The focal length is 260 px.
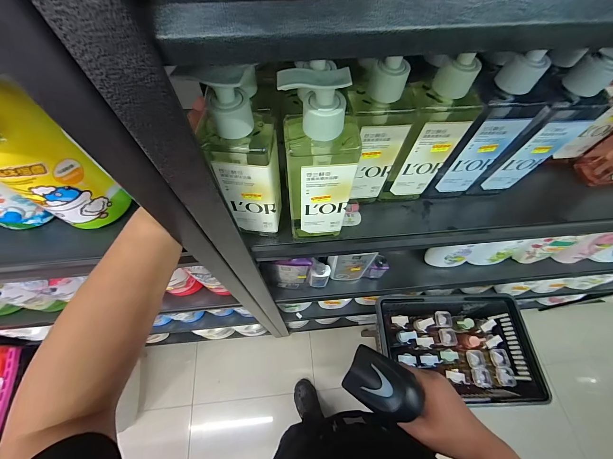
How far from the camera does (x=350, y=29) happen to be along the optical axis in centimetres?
13.7

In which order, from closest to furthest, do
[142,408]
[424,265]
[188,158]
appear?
[188,158]
[424,265]
[142,408]

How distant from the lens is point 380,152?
0.308 metres

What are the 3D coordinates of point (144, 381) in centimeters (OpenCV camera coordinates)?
(-81.4, 76.9, 133.1)

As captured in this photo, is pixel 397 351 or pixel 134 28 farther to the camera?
pixel 397 351

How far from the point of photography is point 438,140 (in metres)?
0.300

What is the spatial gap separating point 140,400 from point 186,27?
66.14 inches

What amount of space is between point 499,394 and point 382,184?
0.862 metres

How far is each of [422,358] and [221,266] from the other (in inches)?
29.71

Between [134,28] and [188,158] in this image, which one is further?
[188,158]

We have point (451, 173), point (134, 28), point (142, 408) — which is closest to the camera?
point (134, 28)

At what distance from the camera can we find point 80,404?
0.248 metres

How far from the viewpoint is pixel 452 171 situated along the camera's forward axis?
14.01 inches

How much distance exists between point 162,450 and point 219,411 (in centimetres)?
45.5

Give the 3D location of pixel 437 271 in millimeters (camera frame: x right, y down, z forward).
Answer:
(356, 115, 716)

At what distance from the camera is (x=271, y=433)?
128.5 cm

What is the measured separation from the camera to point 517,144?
1.037ft

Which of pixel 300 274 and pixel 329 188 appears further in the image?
pixel 300 274

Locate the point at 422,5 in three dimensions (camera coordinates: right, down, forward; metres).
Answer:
(0.058, -0.112, 0.132)

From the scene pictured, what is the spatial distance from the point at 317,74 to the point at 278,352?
4.857 ft

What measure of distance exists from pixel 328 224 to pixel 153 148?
0.215m

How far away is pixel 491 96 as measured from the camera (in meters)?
0.269

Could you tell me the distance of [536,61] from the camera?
0.245m
